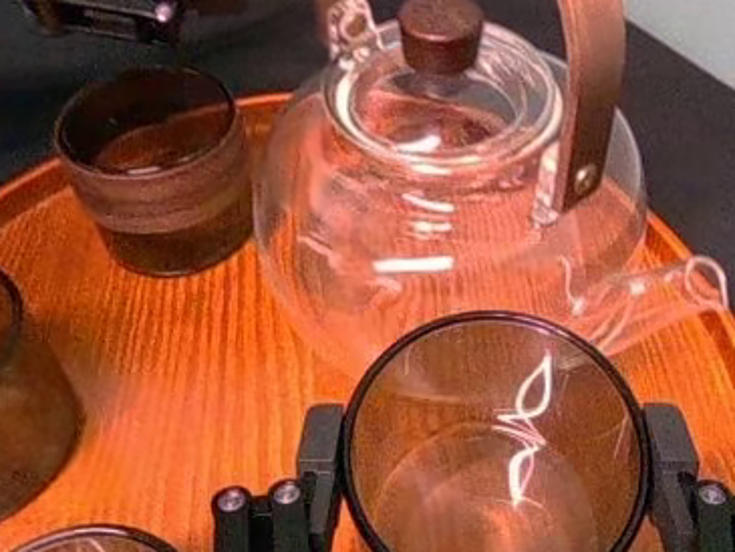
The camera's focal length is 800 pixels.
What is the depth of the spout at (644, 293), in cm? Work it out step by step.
Actual size ≈ 1.7 cm
Opposite edges: (637, 274), (658, 328)
Size in pixels = √((658 - 637)² + (328 - 274)²) = 58 px
Depth = focal length · actual size / size in pixels = 800 · 1.7 / 58 = 23.4 cm
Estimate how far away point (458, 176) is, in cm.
23.8
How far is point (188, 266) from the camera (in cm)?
32.0
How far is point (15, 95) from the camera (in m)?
0.419
